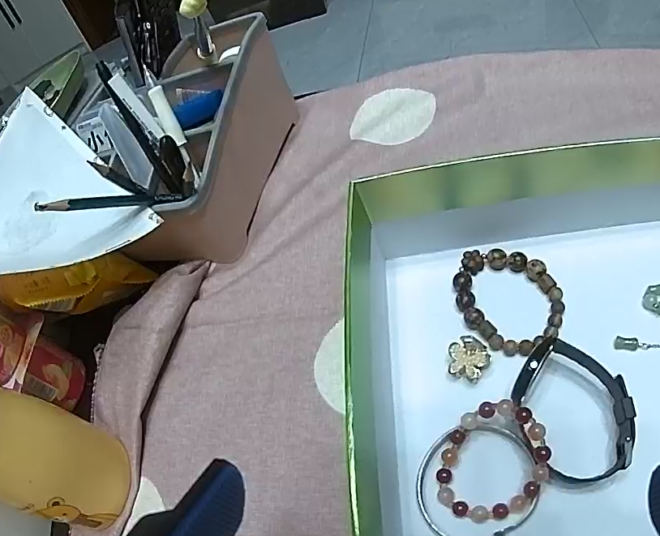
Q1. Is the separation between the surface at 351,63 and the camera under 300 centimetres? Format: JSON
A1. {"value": true}

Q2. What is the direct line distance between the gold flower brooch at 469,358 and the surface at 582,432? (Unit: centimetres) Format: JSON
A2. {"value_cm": 6.9}

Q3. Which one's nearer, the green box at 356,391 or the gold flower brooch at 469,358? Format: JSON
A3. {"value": "green box"}

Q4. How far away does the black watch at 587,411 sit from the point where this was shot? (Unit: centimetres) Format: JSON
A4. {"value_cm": 21.5}

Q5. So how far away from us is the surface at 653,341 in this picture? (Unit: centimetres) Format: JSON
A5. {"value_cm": 22.1}

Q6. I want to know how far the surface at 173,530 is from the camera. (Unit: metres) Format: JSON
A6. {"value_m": 0.083}

